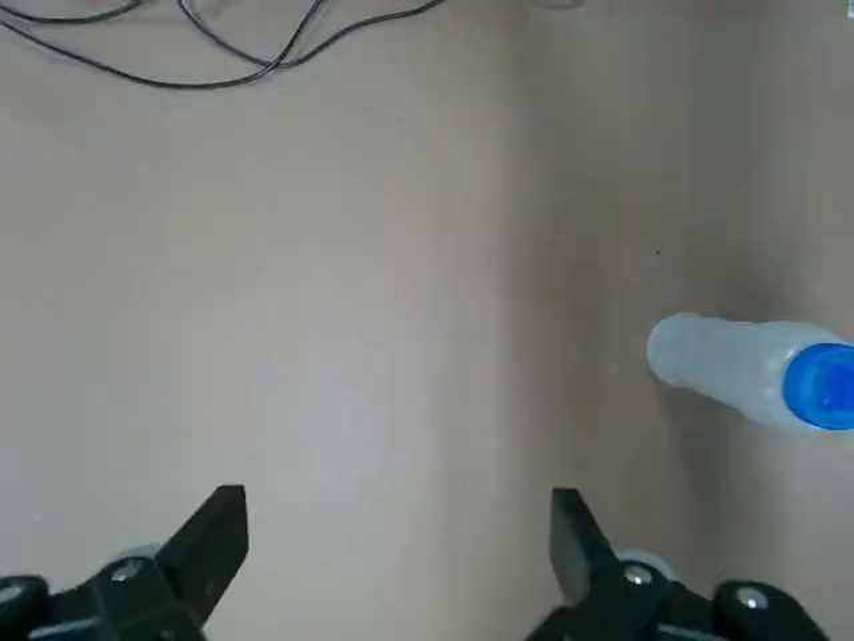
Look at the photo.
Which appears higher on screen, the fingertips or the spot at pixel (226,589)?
The fingertips
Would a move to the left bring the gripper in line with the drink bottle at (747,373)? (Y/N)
N
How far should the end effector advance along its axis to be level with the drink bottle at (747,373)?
Around 10.5 inches
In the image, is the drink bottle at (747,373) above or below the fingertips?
Above
